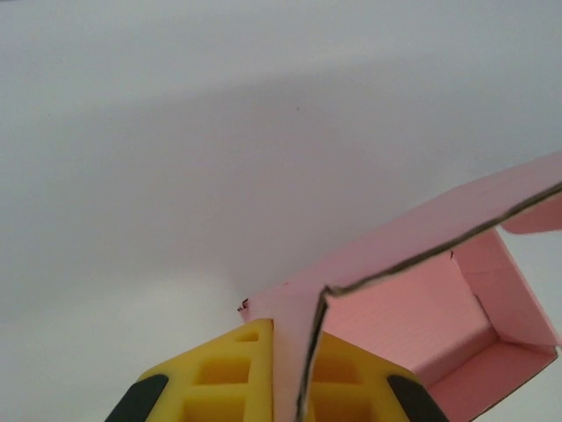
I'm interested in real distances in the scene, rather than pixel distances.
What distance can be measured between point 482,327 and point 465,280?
0.036 m

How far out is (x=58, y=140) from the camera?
0.263m

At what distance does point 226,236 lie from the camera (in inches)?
10.03

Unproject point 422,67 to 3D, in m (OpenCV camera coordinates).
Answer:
(0.148, -0.147, 0.350)

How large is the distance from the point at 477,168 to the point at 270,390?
0.320 metres

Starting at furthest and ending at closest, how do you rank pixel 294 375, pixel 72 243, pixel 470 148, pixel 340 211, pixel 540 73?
pixel 540 73
pixel 470 148
pixel 340 211
pixel 72 243
pixel 294 375

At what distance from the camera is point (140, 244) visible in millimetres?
243

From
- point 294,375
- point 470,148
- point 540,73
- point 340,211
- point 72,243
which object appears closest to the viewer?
point 294,375

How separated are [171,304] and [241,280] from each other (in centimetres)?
4.9

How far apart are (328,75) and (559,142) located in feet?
0.788

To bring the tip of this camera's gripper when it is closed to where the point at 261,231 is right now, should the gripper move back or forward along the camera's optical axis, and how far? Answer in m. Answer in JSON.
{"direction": "forward", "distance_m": 0.167}

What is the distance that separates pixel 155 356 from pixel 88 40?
273mm

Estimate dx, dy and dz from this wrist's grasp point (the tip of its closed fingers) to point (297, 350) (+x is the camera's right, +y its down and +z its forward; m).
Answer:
(0.002, -0.005, -0.021)

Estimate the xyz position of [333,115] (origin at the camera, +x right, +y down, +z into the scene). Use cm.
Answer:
(5.0, -8.6, 31.1)

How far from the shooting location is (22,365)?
0.206 metres

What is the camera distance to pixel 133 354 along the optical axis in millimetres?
217

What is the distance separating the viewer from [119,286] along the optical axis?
0.758 feet

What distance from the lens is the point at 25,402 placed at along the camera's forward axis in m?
0.200

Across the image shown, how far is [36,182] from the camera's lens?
0.249 meters

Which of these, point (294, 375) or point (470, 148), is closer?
point (294, 375)

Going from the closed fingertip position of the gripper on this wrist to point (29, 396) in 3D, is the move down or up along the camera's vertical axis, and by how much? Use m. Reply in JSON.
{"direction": "down", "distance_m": 0.075}

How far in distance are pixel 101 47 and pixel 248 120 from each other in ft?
0.479

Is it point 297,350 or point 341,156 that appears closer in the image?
point 297,350

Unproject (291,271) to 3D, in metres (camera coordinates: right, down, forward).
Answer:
(0.010, 0.044, 0.252)

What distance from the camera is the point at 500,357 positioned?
0.239m

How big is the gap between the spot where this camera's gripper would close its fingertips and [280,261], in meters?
0.161
